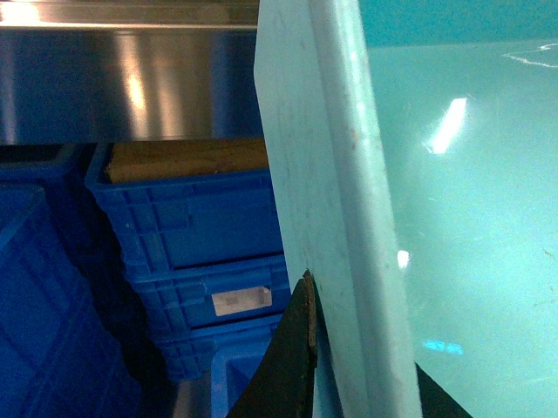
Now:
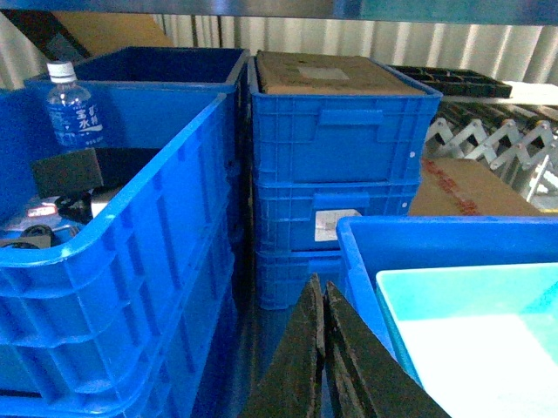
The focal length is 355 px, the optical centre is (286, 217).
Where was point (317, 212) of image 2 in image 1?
[212, 295]
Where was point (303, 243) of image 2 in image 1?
[203, 320]
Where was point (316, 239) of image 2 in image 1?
[218, 313]
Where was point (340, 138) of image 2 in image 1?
[223, 219]
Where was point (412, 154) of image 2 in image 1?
hidden
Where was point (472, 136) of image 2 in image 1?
hidden
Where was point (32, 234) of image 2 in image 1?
out of view
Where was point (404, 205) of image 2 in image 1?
hidden
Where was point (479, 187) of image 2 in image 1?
hidden
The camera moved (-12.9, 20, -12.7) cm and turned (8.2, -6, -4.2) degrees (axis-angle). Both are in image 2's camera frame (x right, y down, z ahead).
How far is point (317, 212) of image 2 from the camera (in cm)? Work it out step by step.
In image 1: (212, 295)
Lens distortion: small
With the camera's turn undone = (212, 295) rotated by (-8.2, 6, 4.2) degrees = (240, 344)
Disparity in y = 344 - 212 = 132 px
Pixels from centre = 344 - 217 = 127 px
Depth = (focal length × move down - pixels from centre × move ahead) / disparity = (355 × 20 - 127 × (-12.7)) / 132 = (7100 - (-1612.9)) / 132 = 8712.9 / 132 = 66.0 cm
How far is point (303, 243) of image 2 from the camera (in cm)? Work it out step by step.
In image 1: (203, 320)
Lens distortion: small
With the camera's turn undone = (203, 320) rotated by (-8.2, 6, 4.2) degrees = (229, 370)
Disparity in y = 370 - 243 = 127 px
Pixels from centre = 370 - 217 = 153 px
Depth = (focal length × move down - pixels from centre × move ahead) / disparity = (355 × 20 - 153 × (-12.7)) / 127 = (7100 - (-1943.1)) / 127 = 9043.1 / 127 = 71.2 cm
